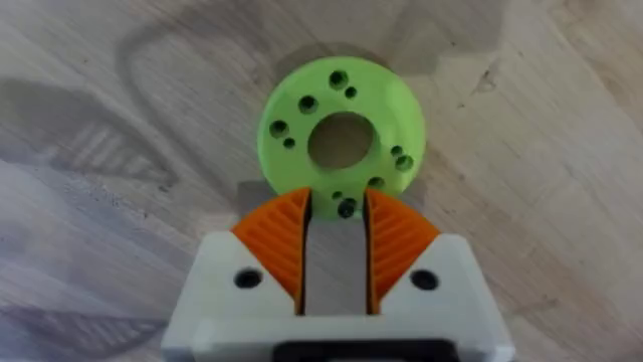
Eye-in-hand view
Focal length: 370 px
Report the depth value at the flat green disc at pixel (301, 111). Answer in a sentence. The flat green disc at pixel (301, 111) has a depth from the camera of 18.1 cm.
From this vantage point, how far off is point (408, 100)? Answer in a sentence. Seen from the camera, point (408, 100) lies at a depth of 18.3 cm.
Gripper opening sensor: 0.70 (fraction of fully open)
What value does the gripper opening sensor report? The gripper opening sensor reports 0.70 of fully open.
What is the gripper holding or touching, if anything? The tips of its fingers appear to be at the edge of a green disc with holes in it.
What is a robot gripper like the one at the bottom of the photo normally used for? Grasping and moving objects.
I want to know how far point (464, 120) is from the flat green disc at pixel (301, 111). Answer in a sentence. The actual distance between point (464, 120) and the flat green disc at pixel (301, 111) is close to 9.4 cm.
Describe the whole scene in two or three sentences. A white gripper with two orange ribbed fingers reaches in from the bottom of the view toward a bright green ring-shaped disc. The disc has a large round opening in the middle and several smaller holes around it. It is over a pale, wood-like surface with shadows falling across it.
